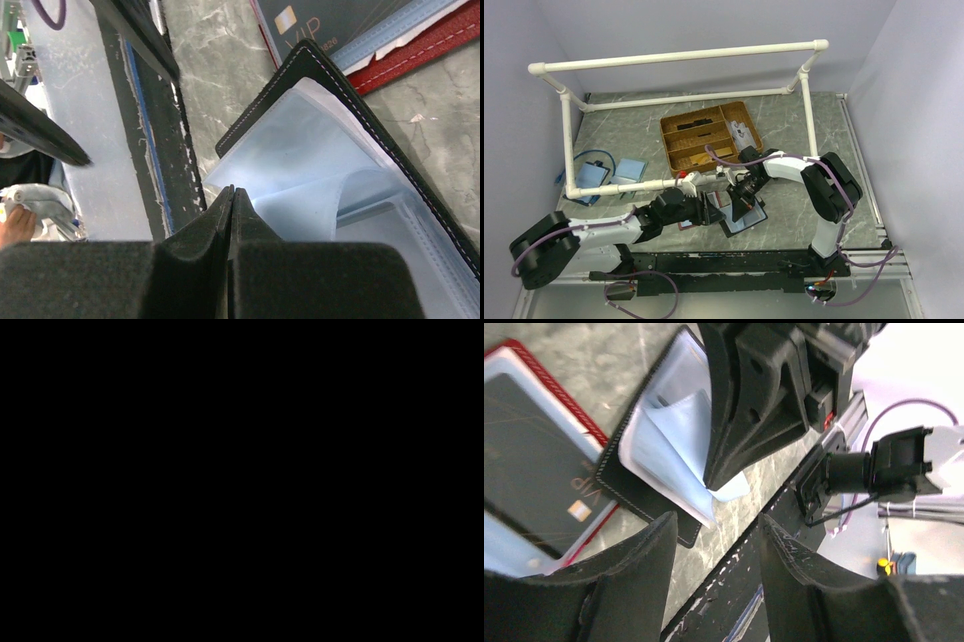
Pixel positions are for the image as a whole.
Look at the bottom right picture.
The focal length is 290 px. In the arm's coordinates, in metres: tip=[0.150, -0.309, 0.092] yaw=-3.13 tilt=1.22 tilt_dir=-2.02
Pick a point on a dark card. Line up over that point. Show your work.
Dark card: at (513, 456)
Spot straight below the gripper: (630, 517)
Offset right in the picture ≈ -0.074 m
Offset up in the picture ≈ 0.029 m
Picture right, in the arm's axes = (cos(yaw), sin(yaw)) = (cos(-3.13), sin(-3.13)) = (-1.000, -0.012)
Picture up, in the arm's axes = (-sin(yaw), cos(yaw)) = (0.012, -1.000)
Move = offset right × picture right + offset up × picture up = -0.074 × (-1.000, -0.012) + 0.029 × (0.012, -1.000) = (0.074, -0.028) m
Target = tip + move = (0.150, -0.309) + (0.074, -0.028) = (0.224, -0.337) m
Distance to move = √(0.074² + (-0.028)²) = 0.079 m
Already lined up (within 0.02 m)? 0.079 ≥ 0.02, so no
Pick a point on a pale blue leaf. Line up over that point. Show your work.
Pale blue leaf: at (681, 436)
Spot straight below the gripper: (630, 517)
Offset right in the picture ≈ 0.020 m
Offset up in the picture ≈ 0.057 m
Picture right, in the arm's axes = (cos(yaw), sin(yaw)) = (cos(-3.13), sin(-3.13)) = (-1.000, -0.012)
Picture up, in the arm's axes = (-sin(yaw), cos(yaw)) = (0.012, -1.000)
Move = offset right × picture right + offset up × picture up = 0.020 × (-1.000, -0.012) + 0.057 × (0.012, -1.000) = (-0.019, -0.057) m
Target = tip + move = (0.150, -0.309) + (-0.019, -0.057) = (0.131, -0.366) m
Distance to move = √((-0.019)² + (-0.057)²) = 0.060 m
Already lined up (within 0.02 m)? 0.060 ≥ 0.02, so no
